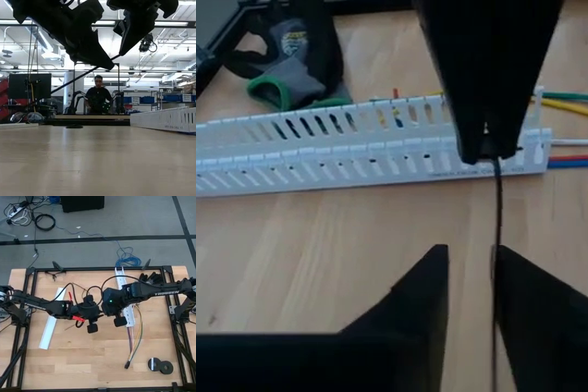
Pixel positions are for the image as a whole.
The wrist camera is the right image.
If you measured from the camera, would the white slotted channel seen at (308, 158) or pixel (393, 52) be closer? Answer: The white slotted channel seen at (308, 158)
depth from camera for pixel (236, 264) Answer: 30cm
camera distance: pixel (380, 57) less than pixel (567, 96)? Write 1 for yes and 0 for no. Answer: 0
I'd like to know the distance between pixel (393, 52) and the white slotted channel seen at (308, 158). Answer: 20cm
